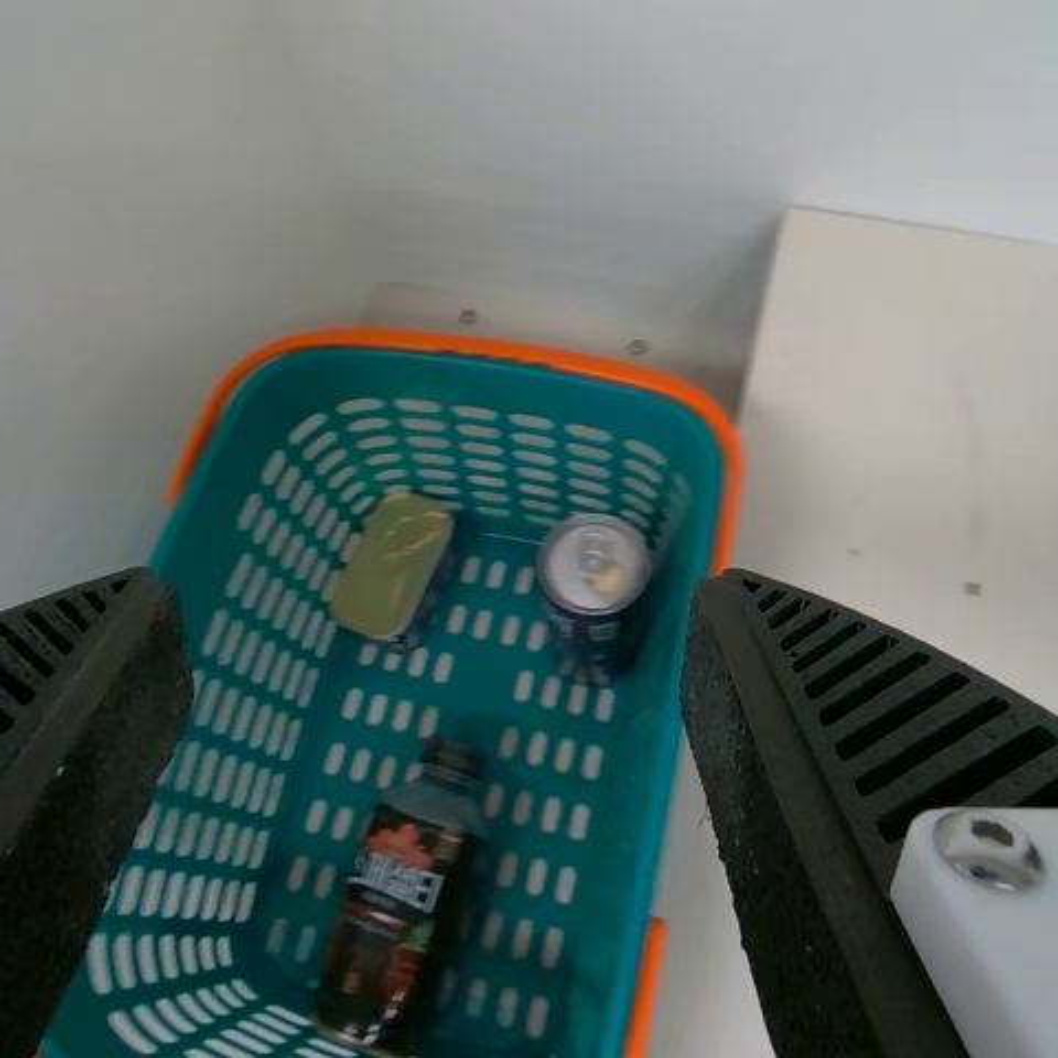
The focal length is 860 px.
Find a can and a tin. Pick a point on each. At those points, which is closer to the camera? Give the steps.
Can: pixel (594, 578), depth ≈ 43.0 cm
Tin: pixel (393, 565), depth ≈ 56.0 cm
Compare the depths: 43.0 < 56.0
Closer to the camera: can
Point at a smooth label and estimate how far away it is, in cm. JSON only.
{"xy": [400, 882], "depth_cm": 45.9}
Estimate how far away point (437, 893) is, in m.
0.457
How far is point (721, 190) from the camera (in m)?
0.528
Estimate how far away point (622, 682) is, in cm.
55.3
